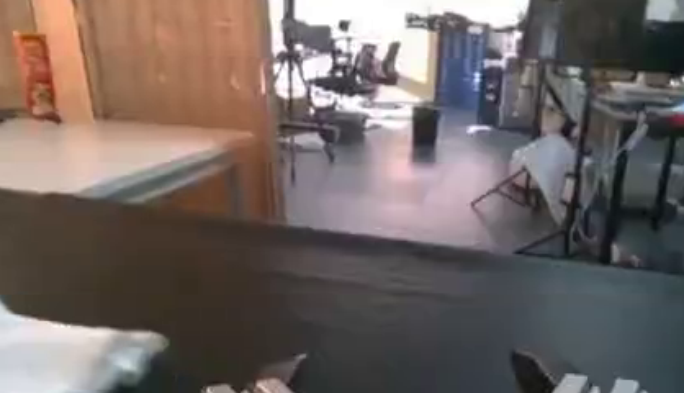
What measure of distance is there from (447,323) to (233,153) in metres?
0.896

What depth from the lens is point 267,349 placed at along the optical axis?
408mm

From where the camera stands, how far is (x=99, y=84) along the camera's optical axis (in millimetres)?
1618

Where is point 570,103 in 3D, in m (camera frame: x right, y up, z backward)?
(1.686, 0.681, -3.850)

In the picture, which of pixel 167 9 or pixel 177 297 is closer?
pixel 177 297

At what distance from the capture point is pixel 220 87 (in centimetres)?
149.9

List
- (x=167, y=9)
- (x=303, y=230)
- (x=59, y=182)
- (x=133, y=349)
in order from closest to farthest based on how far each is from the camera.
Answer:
(x=133, y=349) < (x=303, y=230) < (x=59, y=182) < (x=167, y=9)

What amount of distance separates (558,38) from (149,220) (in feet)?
6.549

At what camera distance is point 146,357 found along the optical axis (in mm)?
388

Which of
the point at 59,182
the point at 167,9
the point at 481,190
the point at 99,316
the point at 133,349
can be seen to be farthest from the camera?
the point at 481,190

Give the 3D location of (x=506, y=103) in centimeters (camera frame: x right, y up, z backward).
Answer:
(202.1, 112.6, -647.3)

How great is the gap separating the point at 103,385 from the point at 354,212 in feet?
10.174

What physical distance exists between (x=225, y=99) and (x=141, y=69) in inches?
10.49

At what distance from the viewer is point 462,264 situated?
0.555 metres

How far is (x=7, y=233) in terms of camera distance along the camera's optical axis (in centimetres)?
64.7

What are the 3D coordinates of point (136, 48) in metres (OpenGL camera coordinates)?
(-0.564, 0.405, -1.556)

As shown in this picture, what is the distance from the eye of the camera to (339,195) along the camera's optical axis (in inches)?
149.53

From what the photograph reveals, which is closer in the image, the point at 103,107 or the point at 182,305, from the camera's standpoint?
the point at 182,305

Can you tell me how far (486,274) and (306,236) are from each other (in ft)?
0.709

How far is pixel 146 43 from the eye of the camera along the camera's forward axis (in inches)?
60.77

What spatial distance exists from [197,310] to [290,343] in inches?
4.06

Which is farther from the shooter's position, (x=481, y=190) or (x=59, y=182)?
(x=481, y=190)

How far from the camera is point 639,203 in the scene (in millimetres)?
3622
